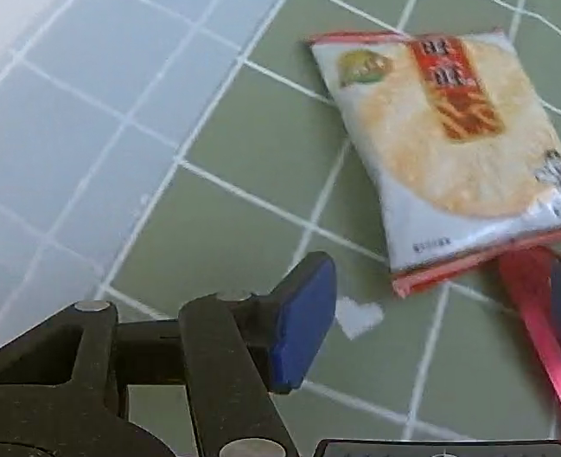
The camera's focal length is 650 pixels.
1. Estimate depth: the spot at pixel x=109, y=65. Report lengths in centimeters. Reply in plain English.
Seen from the camera, the spot at pixel x=109, y=65 lies at a depth of 21.8 centimeters.
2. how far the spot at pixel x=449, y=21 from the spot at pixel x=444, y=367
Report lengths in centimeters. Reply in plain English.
As the crow flies, the spot at pixel x=449, y=21 to the spot at pixel x=444, y=367 is 15.0 centimeters.
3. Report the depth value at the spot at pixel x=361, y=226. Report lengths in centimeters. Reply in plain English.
Relative to the camera, the spot at pixel x=361, y=226 sits at a depth of 21.1 centimeters.
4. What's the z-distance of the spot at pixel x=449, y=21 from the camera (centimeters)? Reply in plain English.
Along the camera's viewing axis, the spot at pixel x=449, y=21 is 26.0 centimeters out.
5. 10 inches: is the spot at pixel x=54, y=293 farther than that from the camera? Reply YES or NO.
NO
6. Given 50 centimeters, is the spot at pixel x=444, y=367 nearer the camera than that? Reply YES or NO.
YES
